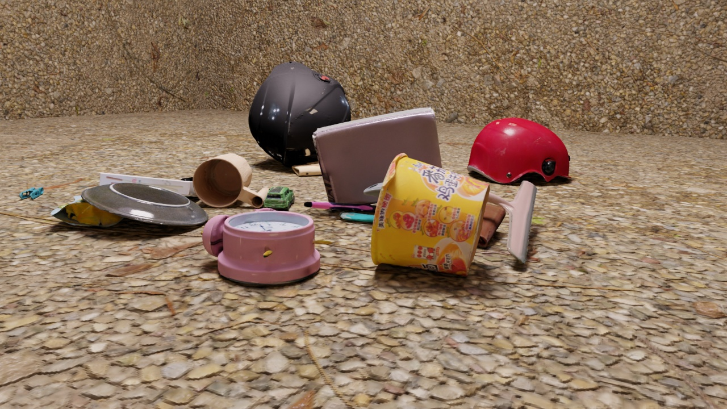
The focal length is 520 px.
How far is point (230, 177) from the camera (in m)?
0.879
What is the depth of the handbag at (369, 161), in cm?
86.2
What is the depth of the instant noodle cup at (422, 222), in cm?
60.5
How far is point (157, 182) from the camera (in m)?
0.906
